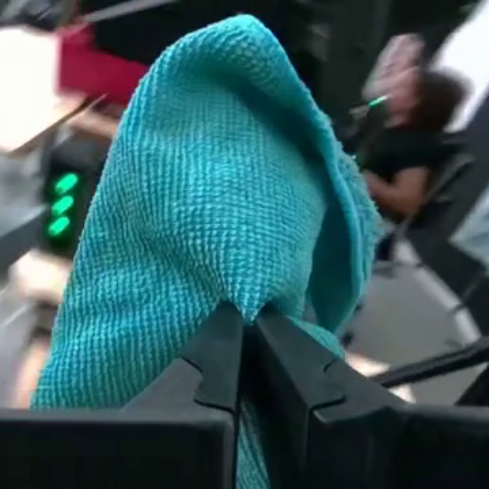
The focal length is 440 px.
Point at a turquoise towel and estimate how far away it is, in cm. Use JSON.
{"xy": [238, 291], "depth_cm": 10.0}
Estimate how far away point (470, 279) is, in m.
3.116
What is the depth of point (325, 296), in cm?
14.1
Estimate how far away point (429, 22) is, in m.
0.248
